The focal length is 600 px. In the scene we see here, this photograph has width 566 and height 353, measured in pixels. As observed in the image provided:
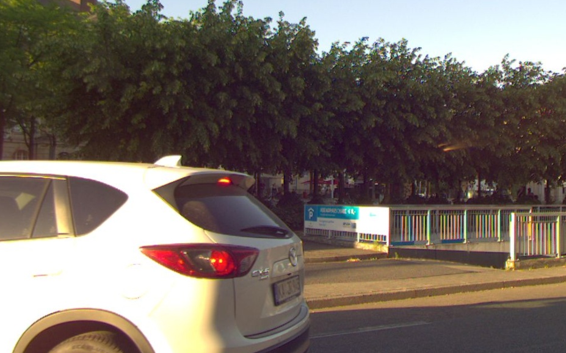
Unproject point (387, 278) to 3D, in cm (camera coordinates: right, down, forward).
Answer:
(178, 166, 1009)

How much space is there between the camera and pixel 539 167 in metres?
26.9

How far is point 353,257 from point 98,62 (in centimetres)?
858

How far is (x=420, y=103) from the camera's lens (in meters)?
24.5

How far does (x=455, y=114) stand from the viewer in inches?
1031

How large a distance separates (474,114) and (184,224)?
25424 millimetres

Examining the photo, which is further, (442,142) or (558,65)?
(558,65)

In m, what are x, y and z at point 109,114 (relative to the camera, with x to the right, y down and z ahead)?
(-4.84, -1.67, 17.10)

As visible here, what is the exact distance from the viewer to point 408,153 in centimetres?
2434

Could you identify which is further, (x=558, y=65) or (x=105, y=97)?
(x=558, y=65)

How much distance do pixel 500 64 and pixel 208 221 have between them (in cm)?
2825

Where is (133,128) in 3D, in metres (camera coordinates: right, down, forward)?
(-4.40, -1.36, 18.01)

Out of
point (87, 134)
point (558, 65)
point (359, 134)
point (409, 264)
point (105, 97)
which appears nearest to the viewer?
point (409, 264)

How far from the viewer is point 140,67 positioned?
55.2 ft

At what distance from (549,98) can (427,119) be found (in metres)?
7.14

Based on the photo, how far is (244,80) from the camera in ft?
66.7

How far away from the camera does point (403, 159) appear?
25.3 m

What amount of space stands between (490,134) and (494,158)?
167 cm

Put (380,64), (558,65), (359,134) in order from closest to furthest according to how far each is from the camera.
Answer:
(359,134)
(380,64)
(558,65)

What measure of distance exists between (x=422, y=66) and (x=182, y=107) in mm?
11903

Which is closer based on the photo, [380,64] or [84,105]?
[84,105]

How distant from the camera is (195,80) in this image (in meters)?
18.7

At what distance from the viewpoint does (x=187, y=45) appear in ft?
61.7
